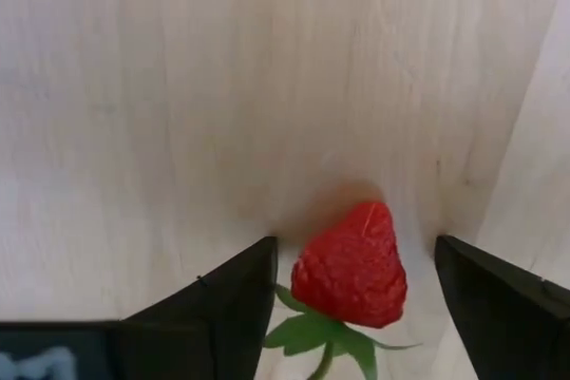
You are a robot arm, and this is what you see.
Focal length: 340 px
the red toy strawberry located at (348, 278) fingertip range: 0.6 inches
